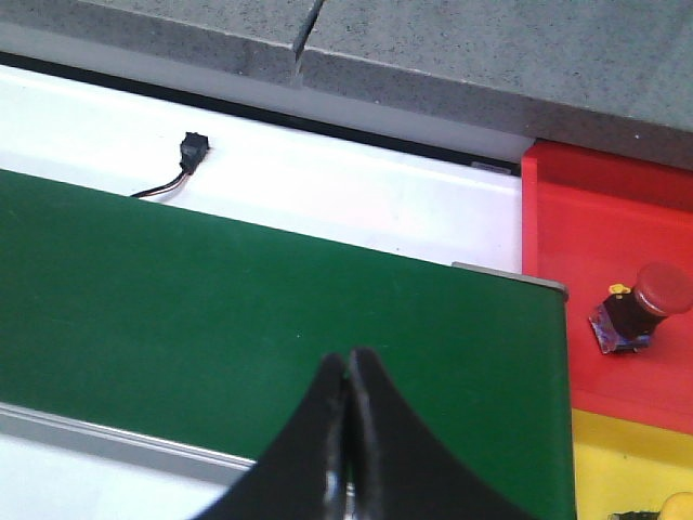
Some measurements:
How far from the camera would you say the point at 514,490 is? 27.7 centimetres.
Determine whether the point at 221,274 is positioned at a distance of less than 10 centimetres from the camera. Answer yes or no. no
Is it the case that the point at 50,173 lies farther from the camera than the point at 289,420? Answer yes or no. yes
